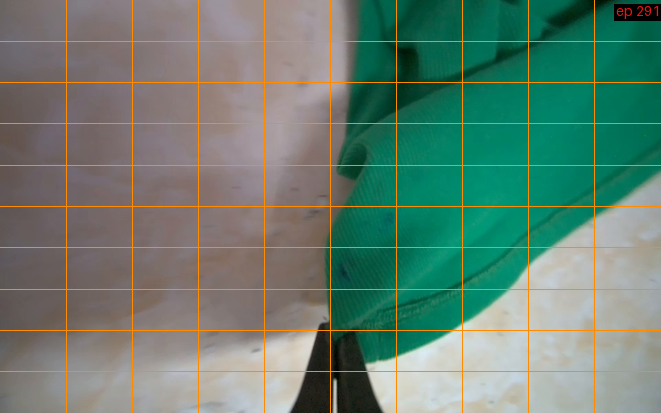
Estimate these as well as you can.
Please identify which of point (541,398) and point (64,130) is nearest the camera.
point (64,130)
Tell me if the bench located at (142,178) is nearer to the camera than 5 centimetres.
no
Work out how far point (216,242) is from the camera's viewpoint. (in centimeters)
11.6
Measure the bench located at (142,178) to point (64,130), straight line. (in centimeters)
3.7
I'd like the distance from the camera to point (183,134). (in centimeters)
11.1
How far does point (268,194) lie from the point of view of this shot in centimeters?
11.8
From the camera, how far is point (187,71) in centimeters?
11.0
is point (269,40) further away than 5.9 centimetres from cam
yes
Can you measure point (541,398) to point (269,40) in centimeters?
25.7
